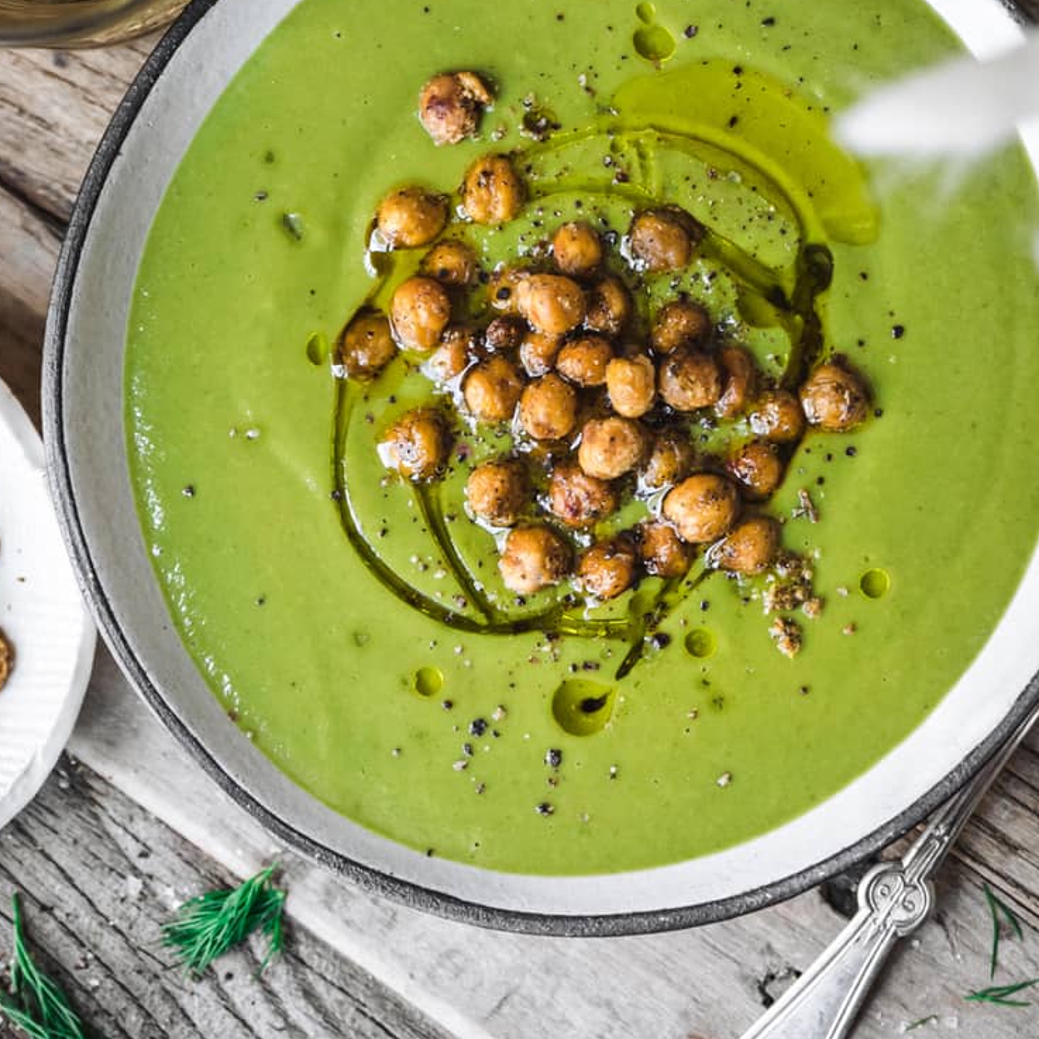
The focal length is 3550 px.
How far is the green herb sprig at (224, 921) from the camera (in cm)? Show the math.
Edge pixels: (165, 945), (284, 897)
True size ≈ 2.5 cm
Apparent size = √((284 - 165)² + (945 - 897)²) = 128 px
Distance = focal length × true size / apparent size = 3550 × 2.5 / 128 = 69.3 cm
